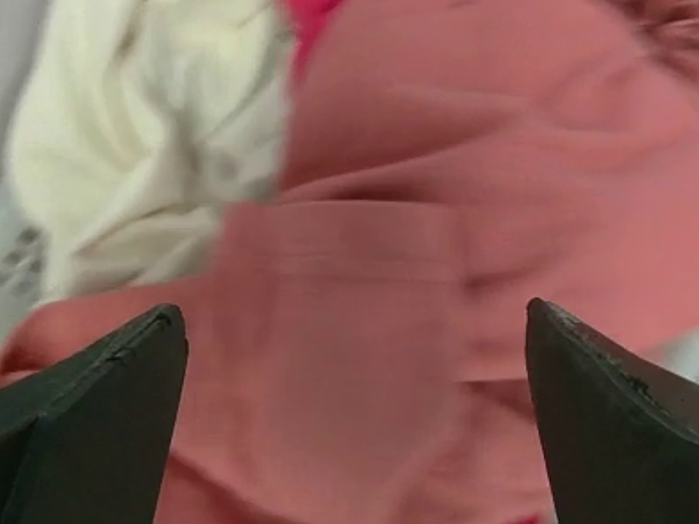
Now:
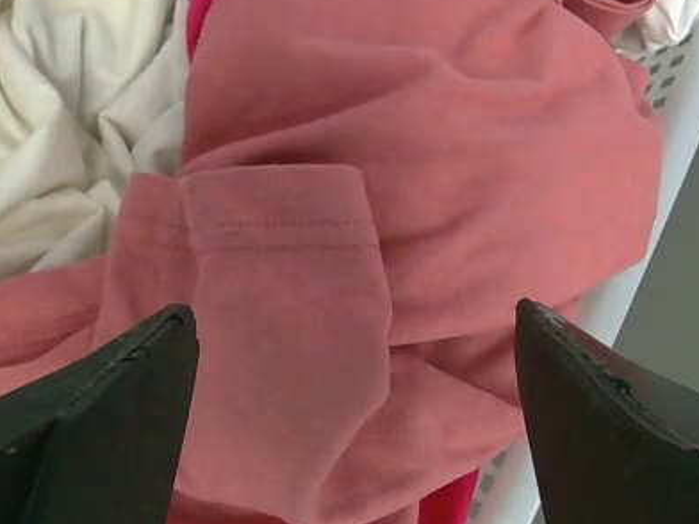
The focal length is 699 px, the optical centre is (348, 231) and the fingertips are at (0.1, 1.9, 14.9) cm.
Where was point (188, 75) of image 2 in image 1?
[288, 113]
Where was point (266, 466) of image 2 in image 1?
[333, 486]
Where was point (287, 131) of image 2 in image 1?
[379, 169]
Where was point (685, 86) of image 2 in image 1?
out of view
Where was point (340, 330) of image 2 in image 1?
[412, 361]
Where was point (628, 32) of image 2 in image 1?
out of view
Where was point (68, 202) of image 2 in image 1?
[169, 223]
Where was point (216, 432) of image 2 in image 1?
[288, 450]
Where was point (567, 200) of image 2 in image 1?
[645, 251]
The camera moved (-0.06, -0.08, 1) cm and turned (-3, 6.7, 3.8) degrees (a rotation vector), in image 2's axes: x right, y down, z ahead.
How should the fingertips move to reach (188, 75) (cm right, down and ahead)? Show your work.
Match in image 1: (288, 113)
Lens distortion: small
Corrected for the turn = (288, 113) rotated by (3, -6.7, -3.8) degrees = (194, 80)
Parallax in x = 194 - 188 = 6 px, too small to triangulate
Depth by eye ~ 21.3 cm
Right of the camera = (x - centre x) * depth / focal length = (188 - 348) * 21.3 / 699 = -4.9 cm
Down from the camera = (y - centre y) * depth / focal length = (75 - 231) * 21.3 / 699 = -4.8 cm
From the fingertips = (right, down, depth) - fingertips = (-4.9, -4.8, 21.3) - (0.1, 1.9, 14.9) = (-5.0, -6.7, 6.4) cm
Between the fingers? no
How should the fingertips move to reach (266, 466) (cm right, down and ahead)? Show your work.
Match in image 1: (333, 486)
Lens distortion: small
Corrected for the turn = (333, 486) rotated by (3, -6.7, -3.8) degrees = (267, 450)
Parallax in y = 450 - 466 = -16 px
Pixels from centre = 450 - 231 = 219 px
Depth = (focal length * move down - pixels from centre * move ahead) / parallax = (699 * (-0.08) - 219 * 1) / (-16) = (-55.92 - 219) / (-16) = -274.92 / (-16) = 17.2 cm
Right of the camera = (x - centre x) * depth / focal length = (266 - 348) * 17.2 / 699 = -2.0 cm
Down from the camera = (y - centre y) * depth / focal length = (466 - 231) * 17.2 / 699 = 5.8 cm
From the fingertips = (right, down, depth) - fingertips = (-2.0, 5.8, 17.2) - (0.1, 1.9, 14.9) = (-2.1, 3.9, 2.3) cm
Between the fingers? no
